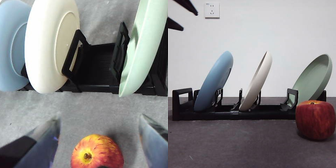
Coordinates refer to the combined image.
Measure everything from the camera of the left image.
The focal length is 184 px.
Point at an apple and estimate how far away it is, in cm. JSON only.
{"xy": [96, 157], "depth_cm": 24.7}
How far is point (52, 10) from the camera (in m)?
0.273
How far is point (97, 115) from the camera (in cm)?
35.3
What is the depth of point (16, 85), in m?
0.406
